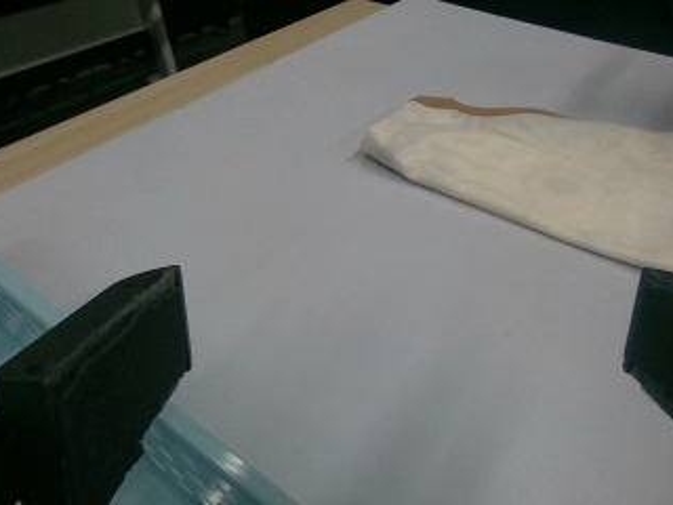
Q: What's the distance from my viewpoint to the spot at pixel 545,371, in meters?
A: 0.223 m.
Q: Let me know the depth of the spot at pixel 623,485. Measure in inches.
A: The depth is 7.3 in.
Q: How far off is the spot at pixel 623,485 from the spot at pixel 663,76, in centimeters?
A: Best guess: 44.1 cm.
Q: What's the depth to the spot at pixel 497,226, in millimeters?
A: Roughly 296 mm.
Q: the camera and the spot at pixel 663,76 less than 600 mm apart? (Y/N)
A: Y
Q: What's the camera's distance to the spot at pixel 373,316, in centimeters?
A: That's 25.0 cm.
